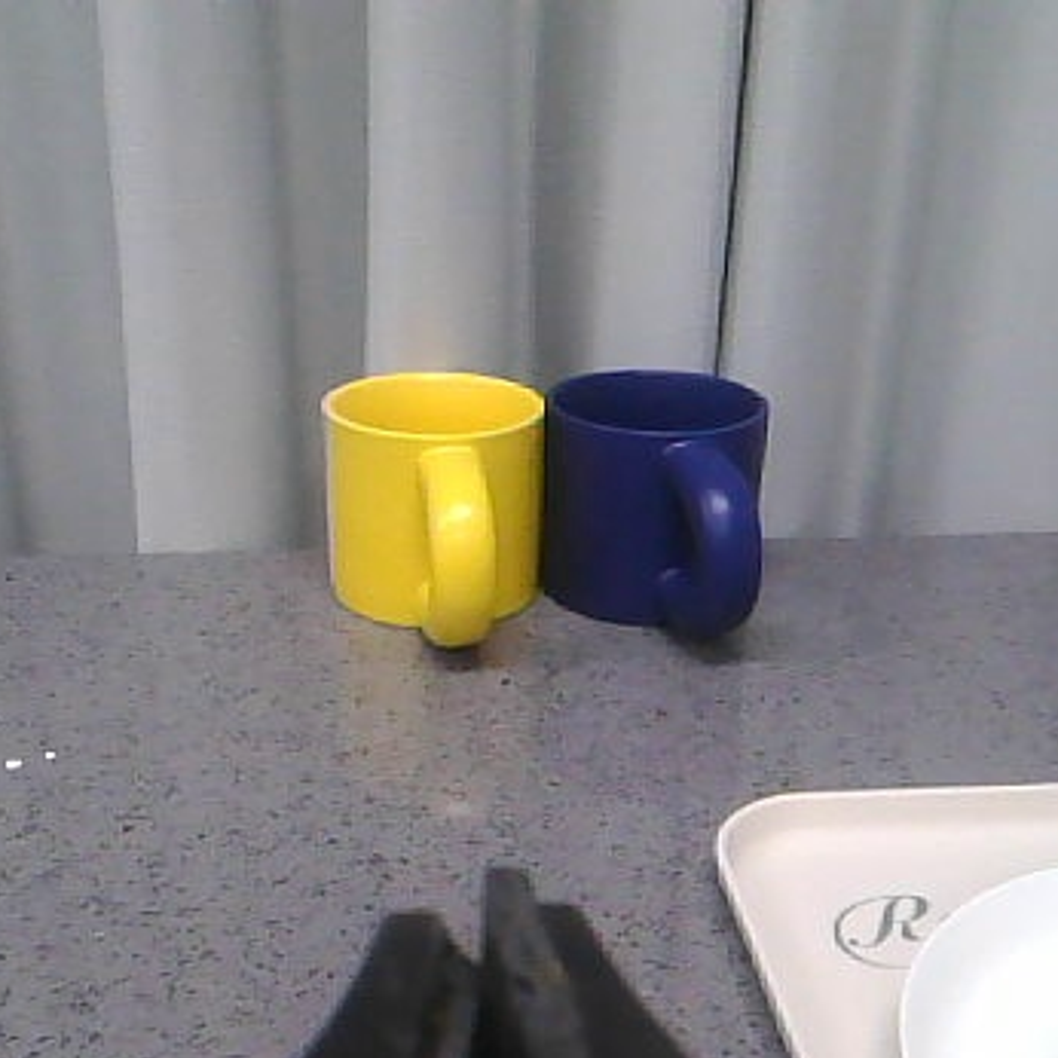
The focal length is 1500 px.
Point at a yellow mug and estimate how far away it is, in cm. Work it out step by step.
Pixel: (432, 451)
Edges: (328, 510), (539, 510)
Size in pixels = 539 - 328 = 211 px
True size ≈ 8.5 cm
Distance = focal length × true size / size in pixels = 1500 × 8.5 / 211 = 60.4 cm
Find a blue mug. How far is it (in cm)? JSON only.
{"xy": [649, 542], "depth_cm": 58.5}
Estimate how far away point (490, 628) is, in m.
0.602
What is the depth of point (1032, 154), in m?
0.618
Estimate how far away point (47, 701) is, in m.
0.544
